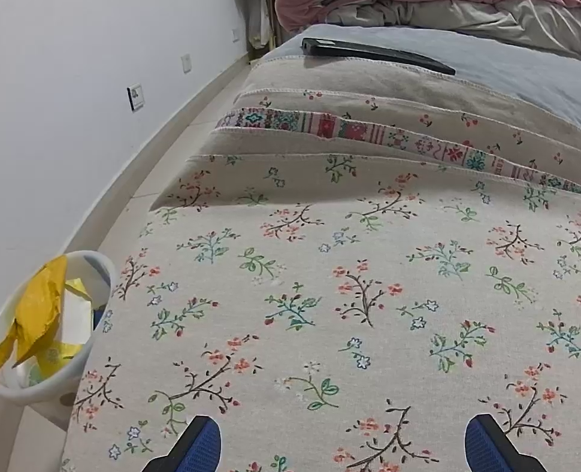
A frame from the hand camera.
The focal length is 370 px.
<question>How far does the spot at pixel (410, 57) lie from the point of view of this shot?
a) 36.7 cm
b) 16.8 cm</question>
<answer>a</answer>
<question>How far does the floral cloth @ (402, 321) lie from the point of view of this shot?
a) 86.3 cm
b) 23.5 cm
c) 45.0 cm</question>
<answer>b</answer>
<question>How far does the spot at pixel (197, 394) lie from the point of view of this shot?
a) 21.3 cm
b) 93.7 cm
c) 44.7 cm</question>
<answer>a</answer>
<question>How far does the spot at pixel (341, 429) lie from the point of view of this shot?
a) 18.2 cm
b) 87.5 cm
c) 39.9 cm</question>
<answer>a</answer>
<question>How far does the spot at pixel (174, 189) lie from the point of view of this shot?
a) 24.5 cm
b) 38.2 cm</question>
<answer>b</answer>
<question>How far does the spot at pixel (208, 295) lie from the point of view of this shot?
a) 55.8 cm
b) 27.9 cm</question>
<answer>b</answer>
